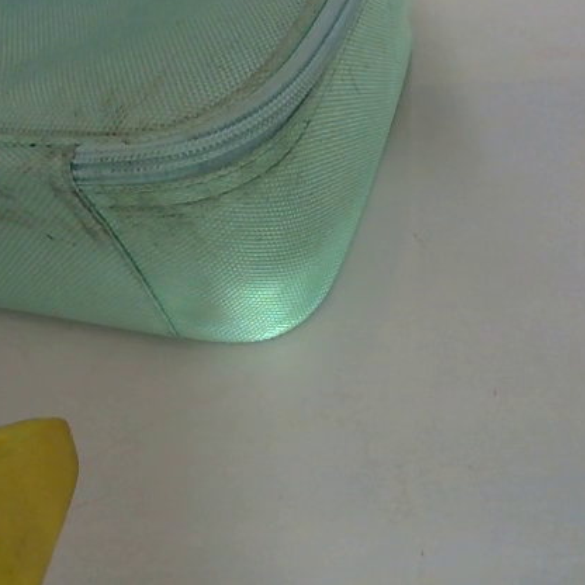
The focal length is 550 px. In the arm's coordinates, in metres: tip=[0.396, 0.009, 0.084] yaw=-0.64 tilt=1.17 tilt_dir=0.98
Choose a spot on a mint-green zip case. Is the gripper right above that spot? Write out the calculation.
Mint-green zip case: at (134, 110)
Where the gripper would land: (373, 545)
Error right in the picture ≈ -0.051 m
Error up in the picture ≈ 0.075 m
Picture right, in the arm's axes = (cos(yaw), sin(yaw)) = (cos(-0.64), sin(-0.64)) = (0.802, -0.597)
Picture up, in the arm's axes = (-sin(yaw), cos(yaw)) = (0.597, 0.802)
Move = error right × picture right + error up × picture up = -0.051 × (0.802, -0.597) + 0.075 × (0.597, 0.802) = (0.004, 0.091) m
Target = tip + move = (0.396, 0.009) + (0.004, 0.091) = (0.400, 0.100) m
Length of the move = √(0.004² + 0.091²) = 0.091 m
Lined up (within 0.02 m)? 0.091 ≥ 0.02, so no
